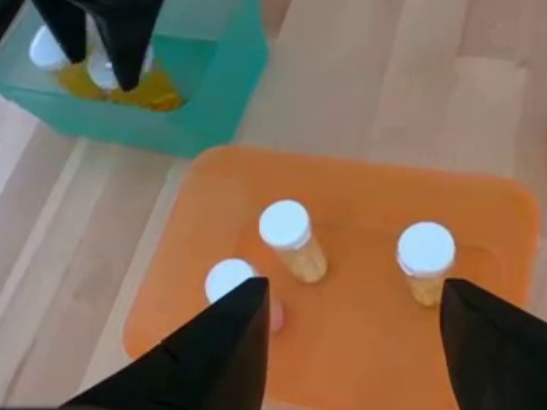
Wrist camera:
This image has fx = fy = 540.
Query: Estimate the straight-line distance from the gripper tips to the orange bin at (348, 205). Answer in millimeters. Number only.
Result: 215
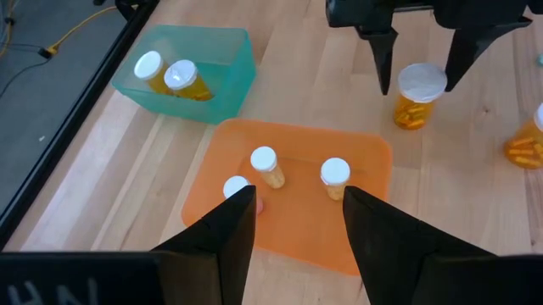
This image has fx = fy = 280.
Query: Estimate the straight-line distance from the gripper tips to the bottle at (421, 93). Answer in millimeters. Number only.
Result: 229
